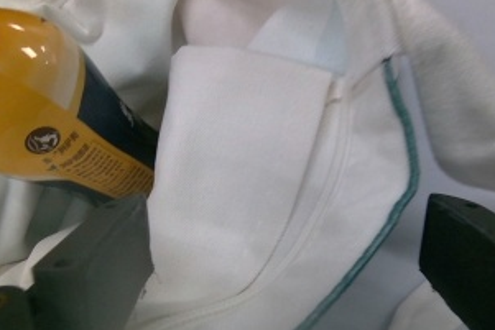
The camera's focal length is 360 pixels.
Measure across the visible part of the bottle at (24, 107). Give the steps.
Actual span ≈ 5.6 cm
Edge pixels: (8, 174), (46, 21)
Span in pixels = sqrt((46 - 8)^2 + (174 - 21)^2) = 158 px
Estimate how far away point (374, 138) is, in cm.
13.3
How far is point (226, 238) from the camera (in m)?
0.137
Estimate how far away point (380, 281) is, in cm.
18.2
